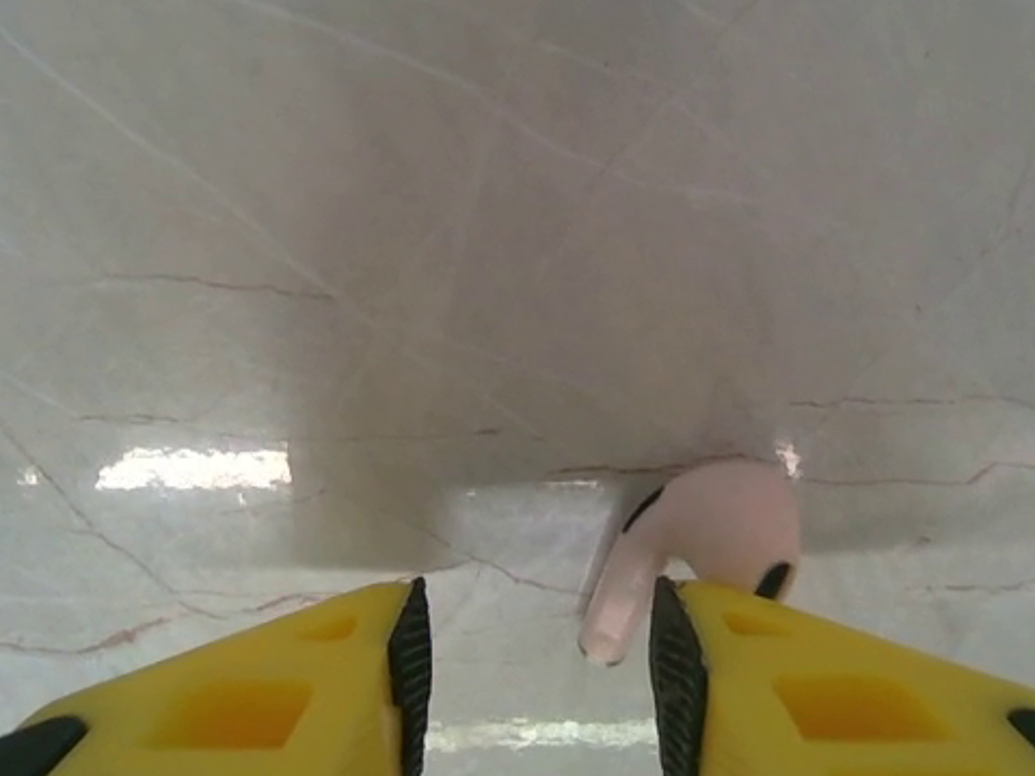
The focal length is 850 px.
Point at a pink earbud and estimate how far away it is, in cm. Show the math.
Location: (724, 517)
Edge pixels: (595, 589), (797, 507)
Size in the image = sqrt((797 - 595)**2 + (589 - 507)**2) = 218 px
True size ~ 2.6 cm
Depth = focal length * true size / size in the image = 850 * 2.6 / 218 = 10.1 cm
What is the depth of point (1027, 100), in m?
0.084
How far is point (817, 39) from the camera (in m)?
0.082
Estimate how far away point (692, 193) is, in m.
0.087
